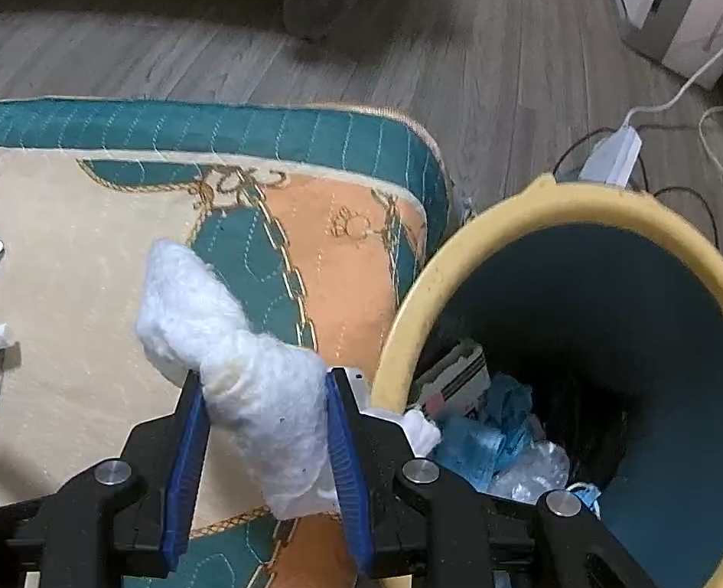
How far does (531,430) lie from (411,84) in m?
0.480

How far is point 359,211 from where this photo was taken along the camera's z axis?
0.802 feet

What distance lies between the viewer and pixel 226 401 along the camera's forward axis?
104mm

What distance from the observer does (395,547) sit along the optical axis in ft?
0.223

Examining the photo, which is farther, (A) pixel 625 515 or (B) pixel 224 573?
(A) pixel 625 515

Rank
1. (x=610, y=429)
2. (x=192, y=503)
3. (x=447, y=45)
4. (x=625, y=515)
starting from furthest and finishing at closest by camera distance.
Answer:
(x=447, y=45)
(x=610, y=429)
(x=625, y=515)
(x=192, y=503)

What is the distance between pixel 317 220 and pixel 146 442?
0.566ft

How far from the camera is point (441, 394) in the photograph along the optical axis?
0.343 m

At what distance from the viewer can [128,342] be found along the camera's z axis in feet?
0.703

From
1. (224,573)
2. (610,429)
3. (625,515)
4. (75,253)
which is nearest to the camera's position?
(224,573)

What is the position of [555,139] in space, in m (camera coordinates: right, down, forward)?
(0.280, -0.206, 0.595)

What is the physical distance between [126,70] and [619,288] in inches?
27.87

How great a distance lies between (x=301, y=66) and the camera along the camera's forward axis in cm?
61.6

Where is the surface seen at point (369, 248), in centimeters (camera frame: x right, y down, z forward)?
(0.4, -2.3, 23.8)

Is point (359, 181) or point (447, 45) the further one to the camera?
point (447, 45)

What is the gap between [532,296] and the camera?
29.4 cm

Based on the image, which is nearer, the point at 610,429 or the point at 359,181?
the point at 359,181

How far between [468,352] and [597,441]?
137 millimetres

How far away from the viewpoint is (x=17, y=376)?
0.667 ft

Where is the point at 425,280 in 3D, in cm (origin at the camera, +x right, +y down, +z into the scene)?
(2.8, -0.6, 20.3)

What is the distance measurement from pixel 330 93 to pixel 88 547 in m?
0.623

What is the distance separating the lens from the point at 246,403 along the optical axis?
0.342 feet

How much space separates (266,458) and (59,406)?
154 millimetres
